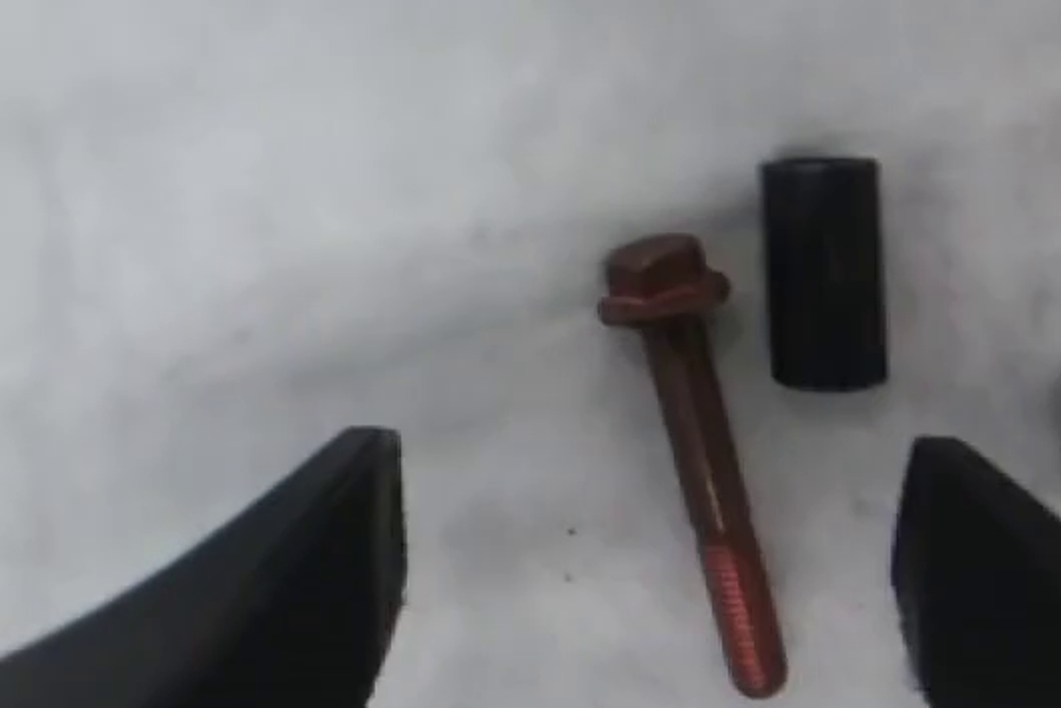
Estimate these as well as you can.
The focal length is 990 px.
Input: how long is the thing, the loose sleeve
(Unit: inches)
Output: 1.4 inches
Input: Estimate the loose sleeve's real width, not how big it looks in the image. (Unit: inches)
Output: 0.7 inches
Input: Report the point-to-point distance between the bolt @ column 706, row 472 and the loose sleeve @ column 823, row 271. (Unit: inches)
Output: 1.4 inches
